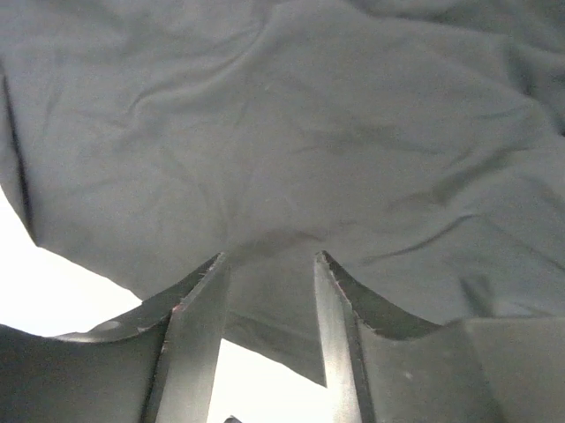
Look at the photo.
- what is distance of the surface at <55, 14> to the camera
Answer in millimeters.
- Roughly 306 mm from the viewpoint.
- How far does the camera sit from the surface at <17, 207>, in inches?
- 13.3 in or so.
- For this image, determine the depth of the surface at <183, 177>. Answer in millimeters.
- Its depth is about 285 mm.
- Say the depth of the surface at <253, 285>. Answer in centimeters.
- That's 27.7 cm.
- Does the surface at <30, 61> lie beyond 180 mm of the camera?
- Yes
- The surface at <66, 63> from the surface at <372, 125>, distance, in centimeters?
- roughly 27.3 cm
